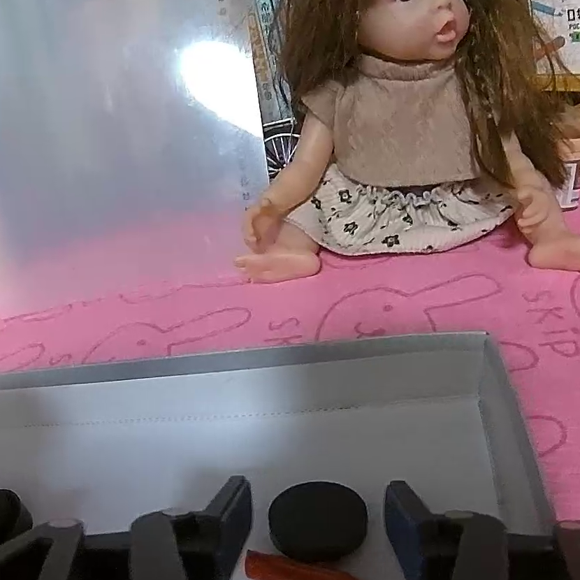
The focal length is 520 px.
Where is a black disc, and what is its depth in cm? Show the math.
Pixel: (319, 519)
Edge pixels: (269, 522), (367, 522)
Size in pixels = 367 - 269 = 98 px
True size ≈ 3.4 cm
Depth = focal length · true size / size in pixels = 520 · 3.4 / 98 = 18.0 cm
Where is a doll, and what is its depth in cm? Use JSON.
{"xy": [428, 141], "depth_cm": 29.1}
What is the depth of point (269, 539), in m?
0.176
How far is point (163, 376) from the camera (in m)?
0.218
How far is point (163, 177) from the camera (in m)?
0.332
